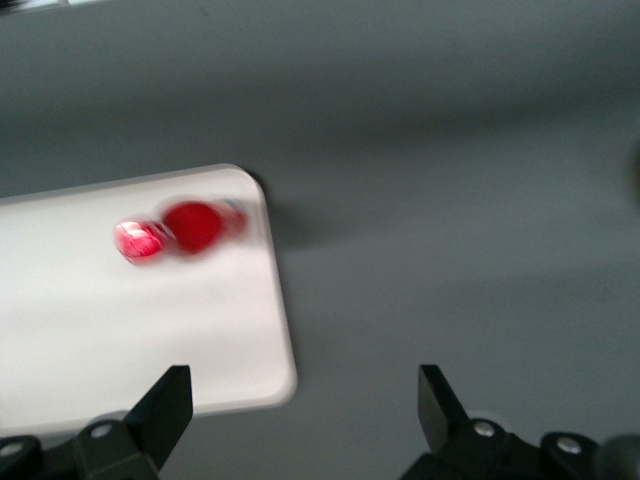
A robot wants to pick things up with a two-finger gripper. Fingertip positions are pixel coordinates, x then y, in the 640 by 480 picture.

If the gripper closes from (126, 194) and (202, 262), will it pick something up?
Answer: Yes

